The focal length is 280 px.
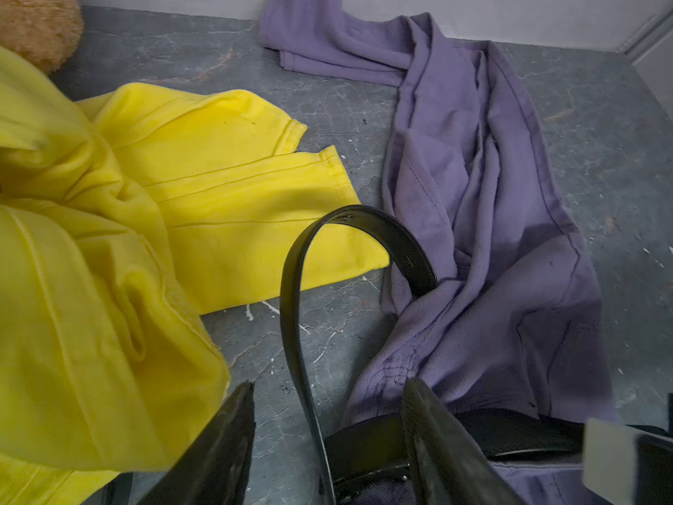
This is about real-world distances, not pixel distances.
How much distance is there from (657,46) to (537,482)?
0.78 meters

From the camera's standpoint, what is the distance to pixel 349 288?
0.951 ft

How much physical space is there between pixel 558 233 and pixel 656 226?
8.07 inches

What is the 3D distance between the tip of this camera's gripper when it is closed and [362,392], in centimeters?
16.6

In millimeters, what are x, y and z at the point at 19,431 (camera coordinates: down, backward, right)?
(64, -109, -122)

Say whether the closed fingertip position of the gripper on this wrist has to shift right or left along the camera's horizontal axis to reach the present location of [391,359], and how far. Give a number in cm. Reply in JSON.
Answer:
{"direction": "right", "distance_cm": 5.0}

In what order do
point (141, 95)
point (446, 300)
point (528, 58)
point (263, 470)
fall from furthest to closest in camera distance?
1. point (528, 58)
2. point (141, 95)
3. point (446, 300)
4. point (263, 470)

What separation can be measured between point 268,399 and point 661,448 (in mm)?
231

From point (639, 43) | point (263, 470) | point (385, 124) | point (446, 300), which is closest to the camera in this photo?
point (263, 470)

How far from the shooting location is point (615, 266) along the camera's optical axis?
0.37 m

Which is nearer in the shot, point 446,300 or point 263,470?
point 263,470

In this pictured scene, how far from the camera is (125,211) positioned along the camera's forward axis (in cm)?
22.1

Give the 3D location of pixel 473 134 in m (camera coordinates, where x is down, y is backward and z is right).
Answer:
(-0.151, -0.381, 0.185)

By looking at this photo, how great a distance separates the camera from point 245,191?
0.29m

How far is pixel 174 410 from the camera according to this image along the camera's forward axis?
0.15 meters

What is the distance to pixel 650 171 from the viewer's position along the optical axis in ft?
1.47

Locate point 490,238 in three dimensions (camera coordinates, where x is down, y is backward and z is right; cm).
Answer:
(-1.5, -30.2, 16.2)

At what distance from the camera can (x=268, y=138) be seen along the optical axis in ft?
1.07

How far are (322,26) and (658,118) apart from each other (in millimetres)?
606

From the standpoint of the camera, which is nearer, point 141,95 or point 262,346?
point 262,346

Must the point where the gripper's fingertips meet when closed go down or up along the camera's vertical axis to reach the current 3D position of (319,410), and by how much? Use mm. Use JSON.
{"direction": "down", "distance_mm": 80}

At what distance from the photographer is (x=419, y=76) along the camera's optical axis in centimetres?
38.8

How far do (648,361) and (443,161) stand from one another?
311 mm

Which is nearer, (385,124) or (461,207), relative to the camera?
(461,207)

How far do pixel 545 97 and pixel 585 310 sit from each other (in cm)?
35.7

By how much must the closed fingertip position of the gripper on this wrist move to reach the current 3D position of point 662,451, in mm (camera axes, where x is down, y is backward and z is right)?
(32, -28, 139)

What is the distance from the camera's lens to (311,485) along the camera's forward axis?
0.756 ft
